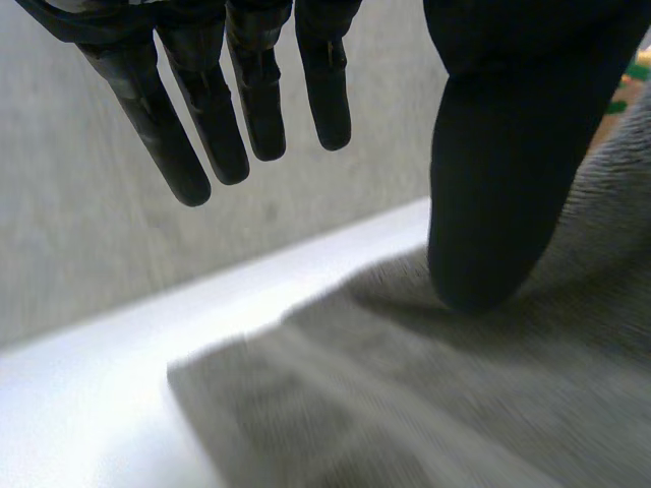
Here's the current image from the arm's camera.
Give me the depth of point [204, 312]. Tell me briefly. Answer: About 47.1cm from the camera.
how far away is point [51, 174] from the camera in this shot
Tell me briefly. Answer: I'd say 51.3cm.
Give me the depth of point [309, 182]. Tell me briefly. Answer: Maybe 74.1cm.
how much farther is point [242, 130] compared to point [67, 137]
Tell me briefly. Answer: Something like 14.1cm.
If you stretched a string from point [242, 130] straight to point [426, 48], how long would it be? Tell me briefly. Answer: Estimated: 49.2cm.
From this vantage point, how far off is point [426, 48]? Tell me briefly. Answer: The depth is 88.2cm.
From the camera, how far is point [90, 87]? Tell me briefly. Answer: Point [90, 87] sits about 53.1cm away.
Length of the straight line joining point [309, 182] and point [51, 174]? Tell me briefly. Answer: It comes to 39.8cm.
